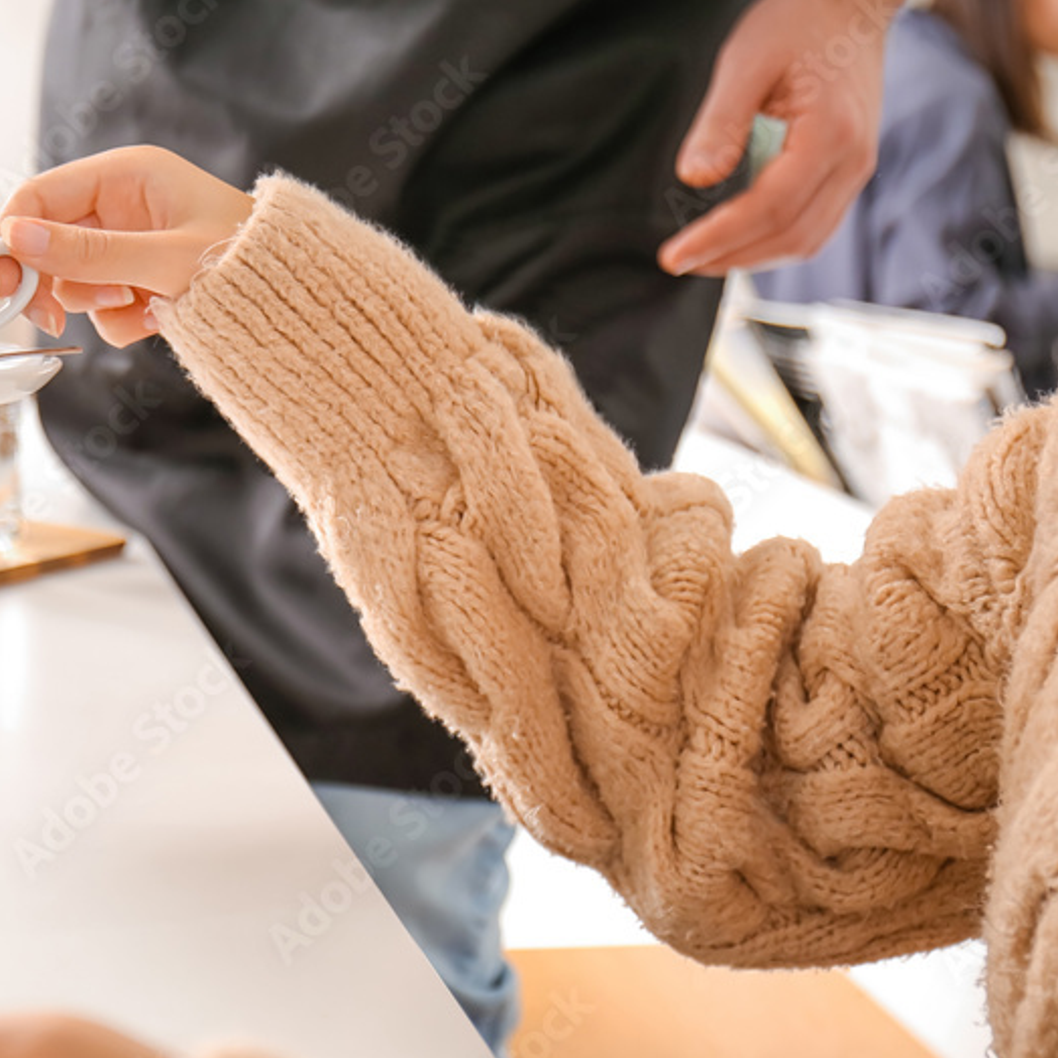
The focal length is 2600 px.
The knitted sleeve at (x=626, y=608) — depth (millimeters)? 1018 mm or so.
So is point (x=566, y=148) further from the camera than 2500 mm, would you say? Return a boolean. false
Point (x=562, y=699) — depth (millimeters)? About 1039 mm.
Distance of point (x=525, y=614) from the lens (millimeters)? 1030 mm or so.
